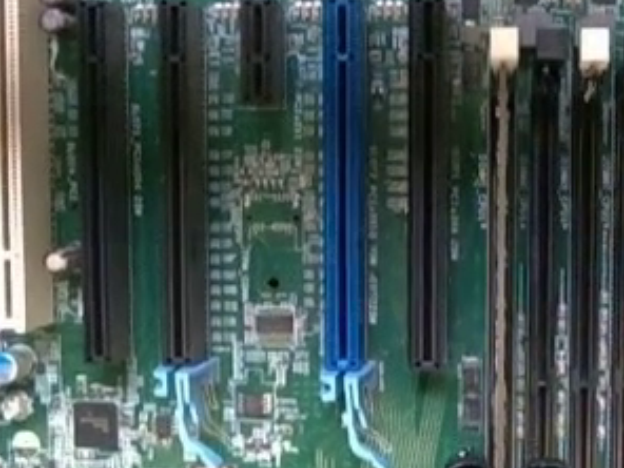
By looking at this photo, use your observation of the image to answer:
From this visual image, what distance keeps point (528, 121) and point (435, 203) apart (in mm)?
30

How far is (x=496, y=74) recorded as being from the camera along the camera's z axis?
18.7 cm

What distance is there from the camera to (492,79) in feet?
0.652

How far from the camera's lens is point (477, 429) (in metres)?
0.205

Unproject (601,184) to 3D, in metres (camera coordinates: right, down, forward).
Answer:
(0.071, -0.012, 0.195)

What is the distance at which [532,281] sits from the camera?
0.199 meters

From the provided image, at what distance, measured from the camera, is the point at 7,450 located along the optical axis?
0.231 m

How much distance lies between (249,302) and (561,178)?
85 millimetres

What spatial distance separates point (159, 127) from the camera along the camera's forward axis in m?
0.217

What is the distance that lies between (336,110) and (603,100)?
2.56 inches

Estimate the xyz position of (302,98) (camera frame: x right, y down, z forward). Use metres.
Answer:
(-0.002, -0.034, 0.211)

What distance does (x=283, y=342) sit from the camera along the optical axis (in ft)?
0.704

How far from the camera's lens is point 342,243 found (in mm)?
206

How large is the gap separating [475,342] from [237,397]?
2.47 inches

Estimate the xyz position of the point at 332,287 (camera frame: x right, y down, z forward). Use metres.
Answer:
(0.005, 0.013, 0.206)

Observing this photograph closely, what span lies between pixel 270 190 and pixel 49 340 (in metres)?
0.070

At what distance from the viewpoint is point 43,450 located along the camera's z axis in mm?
229

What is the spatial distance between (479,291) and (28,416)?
4.82 inches
